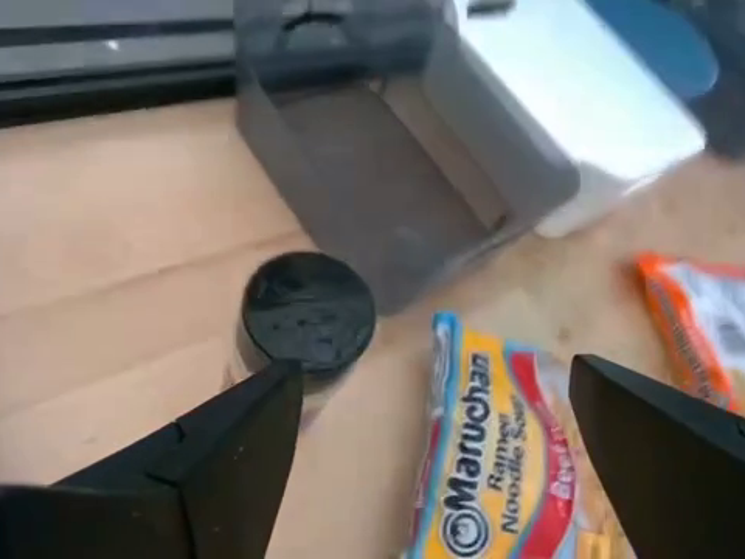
(1) How far to go forward till I'm level with the packet @ (742, 370)? Answer in mm.
Solution: ~193 mm
(2) Which way must you shift to be aligned with the small jar: left or right?
Solution: Left
(3) Is the packet @ (742, 370) sitting left or right of the fingertips?
Solution: Right
(4) Tell me whether the jaws would still fall short of the small jar once pushed 100 mm along their axis.
Solution: No
